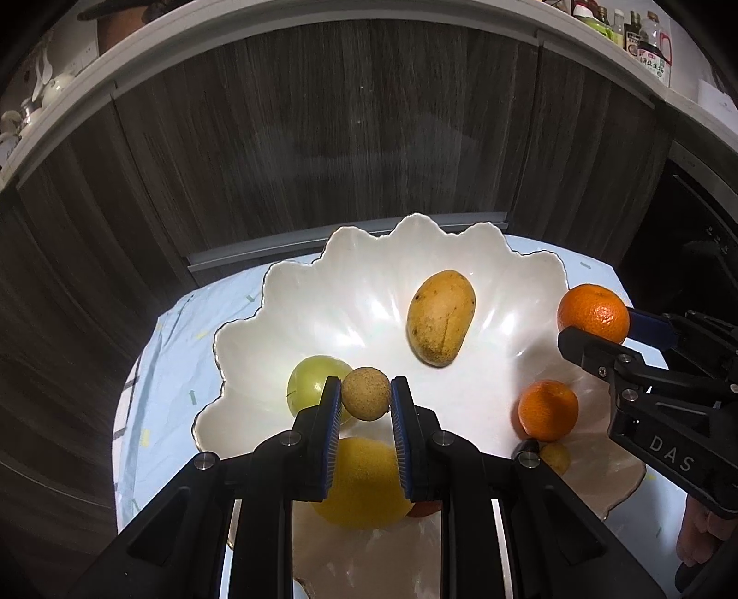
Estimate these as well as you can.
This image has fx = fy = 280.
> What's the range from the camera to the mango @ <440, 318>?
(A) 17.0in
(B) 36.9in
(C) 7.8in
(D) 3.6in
C
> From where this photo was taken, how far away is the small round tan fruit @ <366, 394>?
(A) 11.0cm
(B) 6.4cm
A
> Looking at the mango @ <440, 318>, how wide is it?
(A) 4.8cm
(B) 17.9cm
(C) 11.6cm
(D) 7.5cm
A
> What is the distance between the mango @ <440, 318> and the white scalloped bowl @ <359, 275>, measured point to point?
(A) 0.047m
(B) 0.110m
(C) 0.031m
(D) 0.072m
D
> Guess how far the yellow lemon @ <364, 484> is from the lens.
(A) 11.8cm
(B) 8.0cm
A
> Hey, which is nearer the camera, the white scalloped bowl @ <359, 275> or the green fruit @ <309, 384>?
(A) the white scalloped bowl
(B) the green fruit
B
